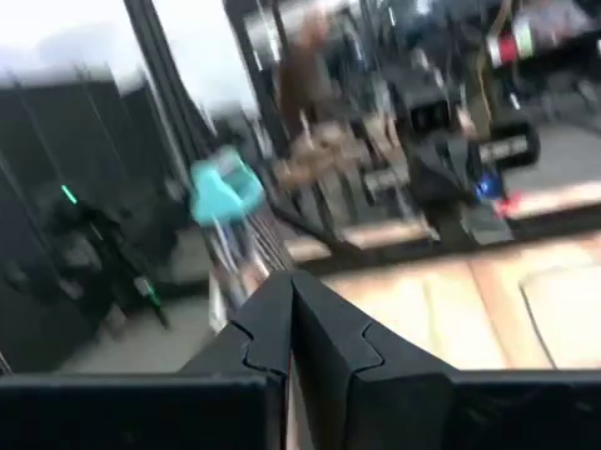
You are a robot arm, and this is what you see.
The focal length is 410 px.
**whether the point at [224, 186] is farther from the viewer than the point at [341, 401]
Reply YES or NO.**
YES

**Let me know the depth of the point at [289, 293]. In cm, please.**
9.0 cm, roughly.

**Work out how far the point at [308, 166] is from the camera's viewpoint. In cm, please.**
166.6 cm from the camera.

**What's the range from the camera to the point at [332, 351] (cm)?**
Estimated at 6.7 cm.

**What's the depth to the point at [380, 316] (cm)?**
Its depth is about 55.2 cm.

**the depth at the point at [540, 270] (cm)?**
Looks like 55.4 cm.

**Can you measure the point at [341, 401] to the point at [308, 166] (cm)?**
162.5 cm or so.

